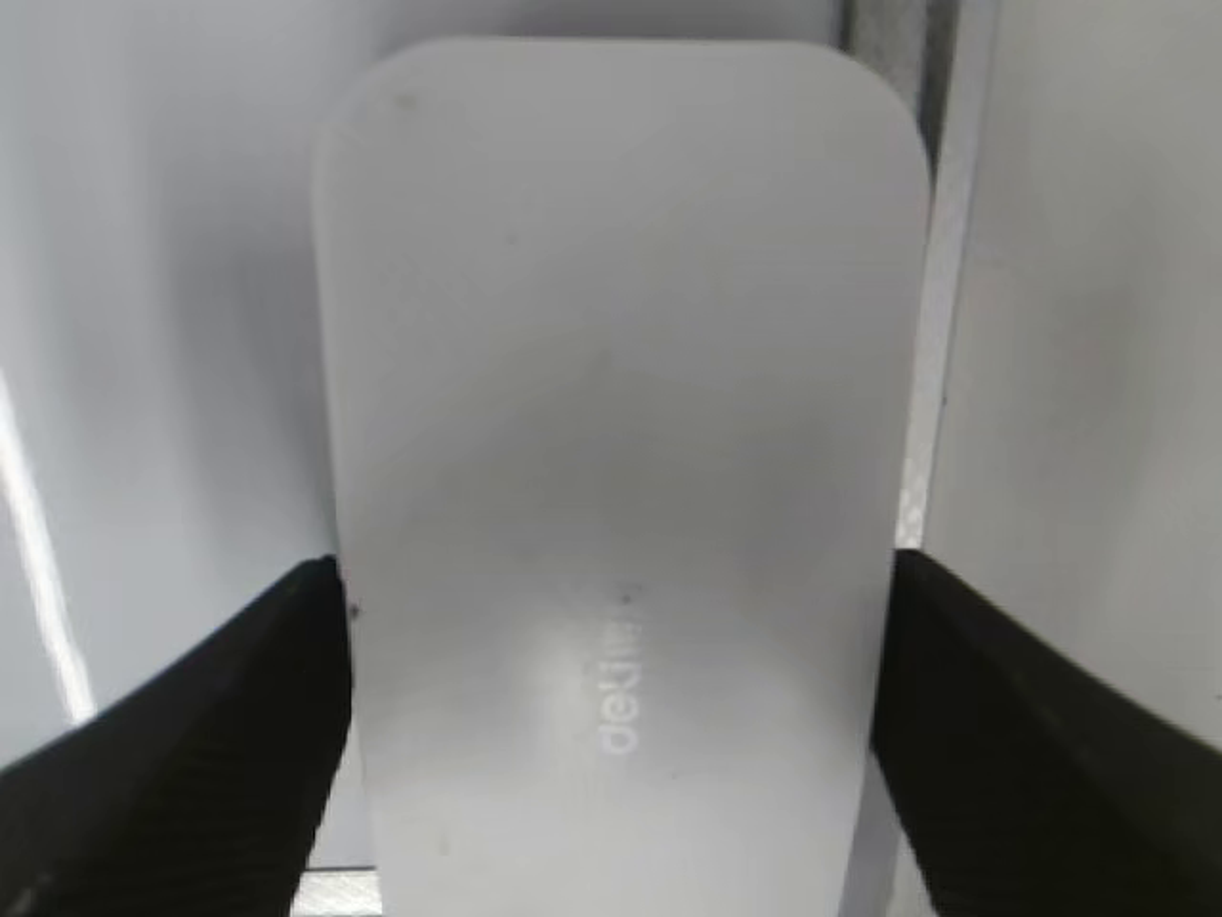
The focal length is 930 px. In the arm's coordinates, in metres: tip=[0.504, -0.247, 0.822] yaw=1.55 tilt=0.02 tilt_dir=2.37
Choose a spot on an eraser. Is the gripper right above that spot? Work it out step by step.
Eraser: at (611, 440)
Spot straight below the gripper: (606, 620)
Error right in the picture: about 0.000 m
Error up in the picture: about 0.029 m
Picture right, in the arm's axes = (cos(yaw), sin(yaw)) = (cos(1.55), sin(1.55)) = (0.021, 1.000)
Picture up, in the arm's axes = (-sin(yaw), cos(yaw)) = (-1.000, 0.021)
Move = error right * picture right + error up * picture up = 0.000 * (0.021, 1.000) + 0.029 * (-1.000, 0.021) = (-0.029, 0.001) m
Target = tip + move = (0.504, -0.247) + (-0.029, 0.001) = (0.475, -0.246) m
Length of the move = sqrt((-0.029)^2 + 0.001^2) = 0.029 m
Lined up (within 0.02 m)? 0.029 >= 0.02, so no
